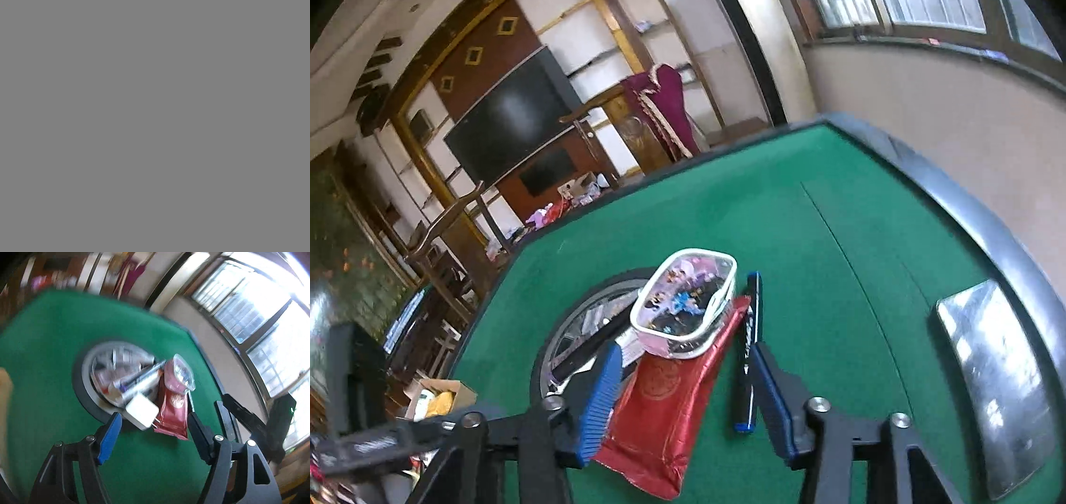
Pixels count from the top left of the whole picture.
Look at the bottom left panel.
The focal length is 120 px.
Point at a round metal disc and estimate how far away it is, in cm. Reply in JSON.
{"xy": [85, 376], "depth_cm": 19.4}
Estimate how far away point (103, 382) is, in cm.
20.4
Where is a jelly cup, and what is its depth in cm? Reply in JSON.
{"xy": [182, 372], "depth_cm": 26.9}
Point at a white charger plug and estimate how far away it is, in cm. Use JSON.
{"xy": [141, 411], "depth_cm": 19.1}
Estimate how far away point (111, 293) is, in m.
0.787
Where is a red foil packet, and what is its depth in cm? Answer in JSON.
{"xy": [173, 407], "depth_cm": 23.6}
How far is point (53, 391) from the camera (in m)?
0.145
